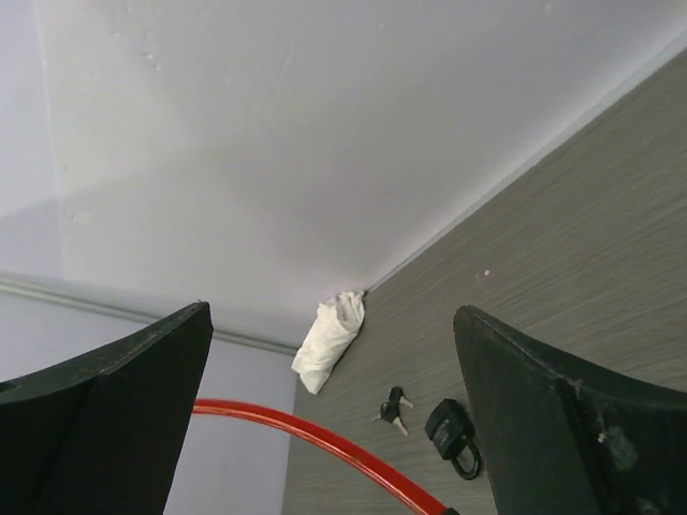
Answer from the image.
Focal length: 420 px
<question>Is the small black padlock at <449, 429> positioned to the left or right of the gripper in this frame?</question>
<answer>Right.</answer>
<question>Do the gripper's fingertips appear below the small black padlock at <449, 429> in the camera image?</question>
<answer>No.</answer>
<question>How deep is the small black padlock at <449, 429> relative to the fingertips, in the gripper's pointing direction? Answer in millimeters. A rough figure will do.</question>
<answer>Approximately 86 mm.</answer>
